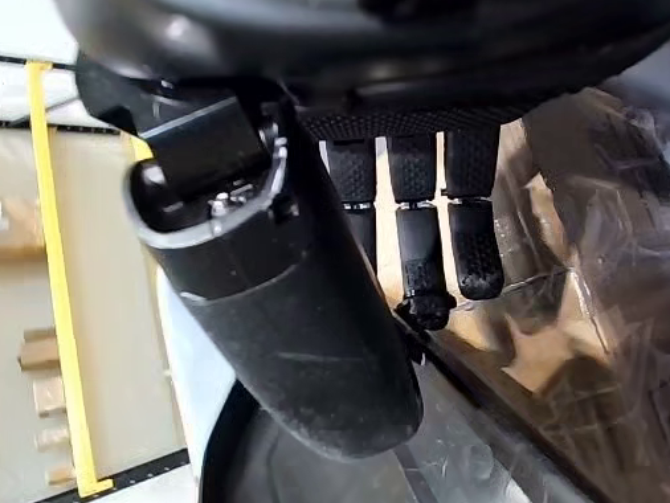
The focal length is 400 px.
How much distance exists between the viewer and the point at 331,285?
0.067m

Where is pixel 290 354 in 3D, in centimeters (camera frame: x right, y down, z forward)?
(-0.8, 1.8, 7.2)

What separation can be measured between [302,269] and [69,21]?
44 mm

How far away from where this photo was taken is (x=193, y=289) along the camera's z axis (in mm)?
62

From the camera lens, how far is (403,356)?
8.8 cm

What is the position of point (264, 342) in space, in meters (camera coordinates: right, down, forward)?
(-0.012, 0.015, 0.069)

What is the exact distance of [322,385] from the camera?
0.078m

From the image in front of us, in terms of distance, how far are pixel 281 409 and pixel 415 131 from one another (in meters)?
0.064

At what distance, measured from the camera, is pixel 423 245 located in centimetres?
14.7

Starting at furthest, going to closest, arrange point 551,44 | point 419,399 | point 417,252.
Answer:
point 417,252
point 419,399
point 551,44

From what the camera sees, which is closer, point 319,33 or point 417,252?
point 319,33

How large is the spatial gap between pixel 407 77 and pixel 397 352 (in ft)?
0.180

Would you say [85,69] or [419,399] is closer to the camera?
[85,69]

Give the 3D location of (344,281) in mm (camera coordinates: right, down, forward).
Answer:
(2, 5, 69)

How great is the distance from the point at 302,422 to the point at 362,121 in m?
0.062

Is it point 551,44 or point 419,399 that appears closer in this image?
point 551,44

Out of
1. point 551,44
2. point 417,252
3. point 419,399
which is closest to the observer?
point 551,44

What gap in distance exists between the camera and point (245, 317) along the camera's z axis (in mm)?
66

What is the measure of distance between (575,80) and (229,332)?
67mm

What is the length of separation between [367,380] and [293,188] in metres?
0.044

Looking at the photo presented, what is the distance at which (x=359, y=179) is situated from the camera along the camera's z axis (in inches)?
5.95

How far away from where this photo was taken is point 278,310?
66 mm

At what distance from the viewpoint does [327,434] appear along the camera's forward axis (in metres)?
0.087
